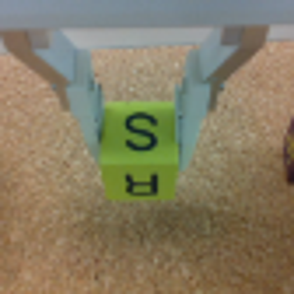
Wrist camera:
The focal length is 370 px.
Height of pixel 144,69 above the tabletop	0.0 inches.
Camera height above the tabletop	8.2 inches.
